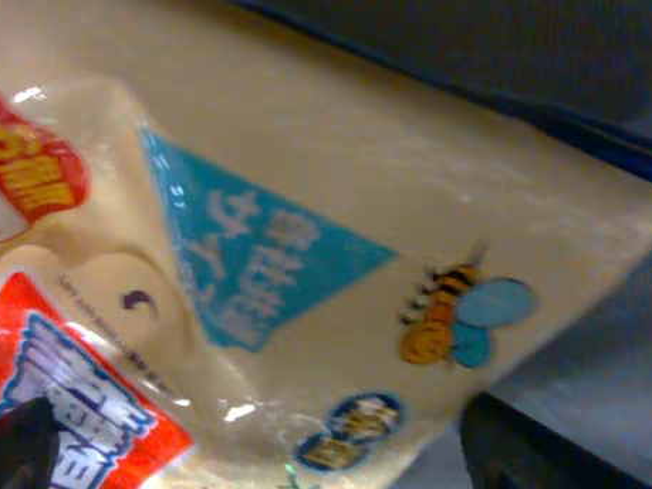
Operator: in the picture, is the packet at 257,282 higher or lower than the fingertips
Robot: In the picture, the packet at 257,282 appears higher than the fingertips.
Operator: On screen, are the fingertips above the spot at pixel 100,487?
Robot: Yes.
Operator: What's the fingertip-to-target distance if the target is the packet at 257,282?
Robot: About 3.3 centimetres from the packet at 257,282.
